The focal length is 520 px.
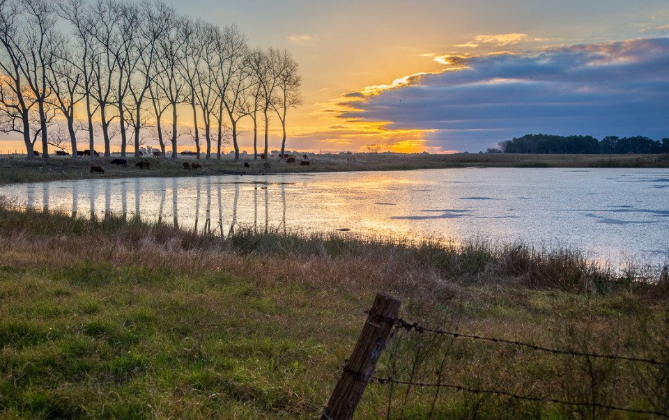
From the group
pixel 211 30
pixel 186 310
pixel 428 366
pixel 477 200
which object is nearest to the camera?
pixel 428 366

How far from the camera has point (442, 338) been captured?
15.6 ft

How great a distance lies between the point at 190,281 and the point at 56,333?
3282mm

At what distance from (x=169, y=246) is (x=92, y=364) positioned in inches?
299

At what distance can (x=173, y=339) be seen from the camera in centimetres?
598

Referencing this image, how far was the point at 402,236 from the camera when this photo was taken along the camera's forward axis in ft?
55.6

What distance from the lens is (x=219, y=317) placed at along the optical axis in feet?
22.9

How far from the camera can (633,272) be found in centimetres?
1163

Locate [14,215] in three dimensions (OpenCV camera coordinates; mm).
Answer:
(-10490, 180, 16315)

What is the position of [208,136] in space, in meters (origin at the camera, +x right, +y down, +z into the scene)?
(-17.70, -10.29, 71.55)

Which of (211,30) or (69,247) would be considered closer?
(69,247)

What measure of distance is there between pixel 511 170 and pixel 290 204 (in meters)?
57.5

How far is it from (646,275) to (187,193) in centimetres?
2578

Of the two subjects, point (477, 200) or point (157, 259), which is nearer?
point (157, 259)

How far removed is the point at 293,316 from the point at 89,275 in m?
3.91

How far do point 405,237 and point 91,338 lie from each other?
1217cm

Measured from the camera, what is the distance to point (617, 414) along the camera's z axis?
11.5ft

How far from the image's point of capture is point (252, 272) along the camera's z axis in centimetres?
1016

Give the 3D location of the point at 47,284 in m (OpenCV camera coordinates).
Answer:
(-4.44, 1.15, 7.70)

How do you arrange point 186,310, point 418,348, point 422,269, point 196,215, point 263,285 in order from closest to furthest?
point 418,348, point 186,310, point 263,285, point 422,269, point 196,215

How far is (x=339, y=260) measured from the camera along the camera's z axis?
1206cm

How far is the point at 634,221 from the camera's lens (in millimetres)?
20605

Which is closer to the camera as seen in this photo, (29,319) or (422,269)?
(29,319)
